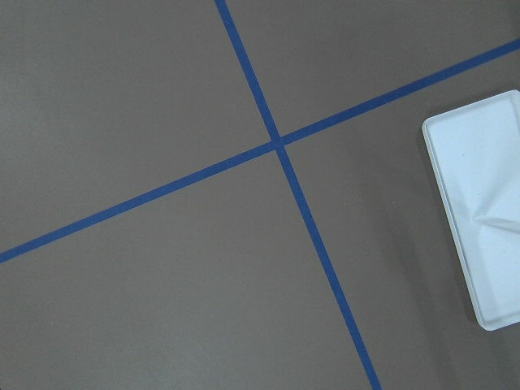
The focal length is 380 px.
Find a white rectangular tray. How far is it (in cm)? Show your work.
Position in the image: (474, 138)
Edges: (471, 104), (471, 297)
Span in the image = 297 - 104 = 193 px
Physical span: about 20.8 cm
Distance = focal length * physical span / span in the image = 380 * 20.8 / 193 = 41.0 cm
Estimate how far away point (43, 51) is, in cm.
39.5
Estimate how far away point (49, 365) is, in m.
0.427
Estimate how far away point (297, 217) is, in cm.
41.0
